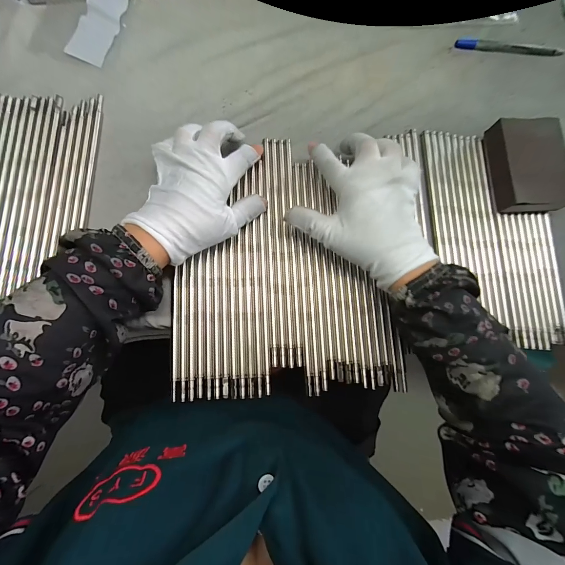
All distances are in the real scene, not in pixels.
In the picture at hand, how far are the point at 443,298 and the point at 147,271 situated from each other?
23.0cm

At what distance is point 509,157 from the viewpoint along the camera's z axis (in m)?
0.301

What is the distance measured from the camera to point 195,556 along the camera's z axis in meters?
0.127

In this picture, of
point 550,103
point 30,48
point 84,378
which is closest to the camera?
point 84,378

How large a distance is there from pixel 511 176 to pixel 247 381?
347 millimetres

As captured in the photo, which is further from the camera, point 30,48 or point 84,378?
point 30,48

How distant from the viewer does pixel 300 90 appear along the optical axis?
332 mm

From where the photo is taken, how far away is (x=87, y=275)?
0.205 metres

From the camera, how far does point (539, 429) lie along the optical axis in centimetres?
18.5

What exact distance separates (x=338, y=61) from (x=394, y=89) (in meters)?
0.074

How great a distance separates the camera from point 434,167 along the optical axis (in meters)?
0.325

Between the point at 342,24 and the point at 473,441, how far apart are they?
0.469 metres

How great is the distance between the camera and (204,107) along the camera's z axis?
32.7 centimetres

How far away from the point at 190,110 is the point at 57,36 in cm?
16.2

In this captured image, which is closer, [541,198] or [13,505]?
[13,505]

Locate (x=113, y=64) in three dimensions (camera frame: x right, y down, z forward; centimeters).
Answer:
(-18.8, -24.3, 32.4)

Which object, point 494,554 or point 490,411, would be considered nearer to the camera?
point 494,554

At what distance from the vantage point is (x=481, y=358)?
0.203m

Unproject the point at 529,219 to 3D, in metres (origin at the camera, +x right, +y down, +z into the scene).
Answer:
(0.281, -0.071, 0.320)

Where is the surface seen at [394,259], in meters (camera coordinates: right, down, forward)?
(0.092, -0.018, 0.231)

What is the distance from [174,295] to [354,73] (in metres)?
0.326

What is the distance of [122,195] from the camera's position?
0.992 feet

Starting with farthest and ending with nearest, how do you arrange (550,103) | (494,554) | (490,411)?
(550,103) > (490,411) > (494,554)
